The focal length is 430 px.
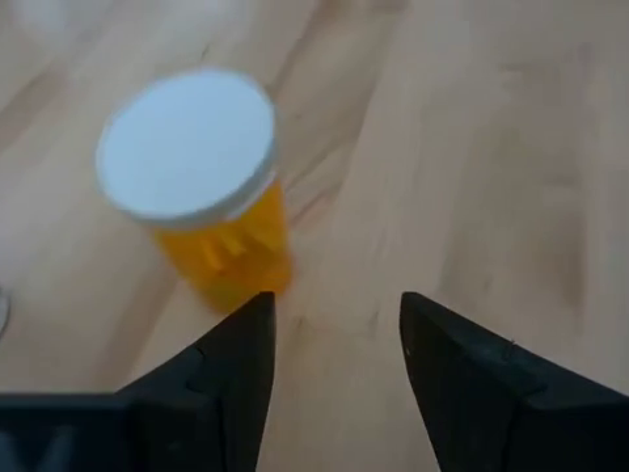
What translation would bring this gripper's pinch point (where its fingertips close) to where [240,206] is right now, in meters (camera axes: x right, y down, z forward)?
(-0.024, -0.027, -0.014)

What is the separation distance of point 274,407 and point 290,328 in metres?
0.027

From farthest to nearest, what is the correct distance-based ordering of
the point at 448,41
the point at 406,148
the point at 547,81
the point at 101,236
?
1. the point at 448,41
2. the point at 547,81
3. the point at 406,148
4. the point at 101,236

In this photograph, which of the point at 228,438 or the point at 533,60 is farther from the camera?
the point at 533,60

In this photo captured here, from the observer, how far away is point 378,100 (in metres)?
0.214

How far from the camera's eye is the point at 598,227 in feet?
0.558

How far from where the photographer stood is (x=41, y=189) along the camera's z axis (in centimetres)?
19.1

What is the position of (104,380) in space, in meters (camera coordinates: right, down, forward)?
(-0.073, 0.050, 0.144)

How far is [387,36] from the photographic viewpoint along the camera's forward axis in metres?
0.243

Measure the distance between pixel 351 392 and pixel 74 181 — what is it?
155mm

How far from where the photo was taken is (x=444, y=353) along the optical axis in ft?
0.263

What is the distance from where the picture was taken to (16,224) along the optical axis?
18.1 centimetres

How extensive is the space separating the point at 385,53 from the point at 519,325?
16.1 centimetres

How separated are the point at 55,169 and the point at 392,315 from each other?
0.550 ft

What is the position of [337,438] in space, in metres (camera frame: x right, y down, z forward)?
(0.007, 0.064, 0.132)

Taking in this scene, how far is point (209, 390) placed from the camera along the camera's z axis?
0.059 metres

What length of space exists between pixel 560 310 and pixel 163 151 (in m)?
0.142

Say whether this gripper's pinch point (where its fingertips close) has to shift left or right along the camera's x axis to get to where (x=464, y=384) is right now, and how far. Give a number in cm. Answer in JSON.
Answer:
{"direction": "right", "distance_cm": 1.9}

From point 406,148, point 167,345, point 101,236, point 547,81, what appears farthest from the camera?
point 547,81

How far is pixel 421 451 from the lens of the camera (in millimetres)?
129

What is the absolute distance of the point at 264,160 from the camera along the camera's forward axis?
0.096 meters

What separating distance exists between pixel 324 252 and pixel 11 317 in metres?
0.123

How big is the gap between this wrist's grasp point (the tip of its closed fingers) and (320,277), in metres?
0.053

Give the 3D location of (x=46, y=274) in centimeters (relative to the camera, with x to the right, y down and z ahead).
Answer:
(-10.8, 1.6, 16.7)

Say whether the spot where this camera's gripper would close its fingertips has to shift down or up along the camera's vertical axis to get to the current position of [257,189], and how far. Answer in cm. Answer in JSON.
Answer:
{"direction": "up", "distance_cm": 3.1}

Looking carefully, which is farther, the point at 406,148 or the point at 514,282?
the point at 406,148

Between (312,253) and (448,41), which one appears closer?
(312,253)
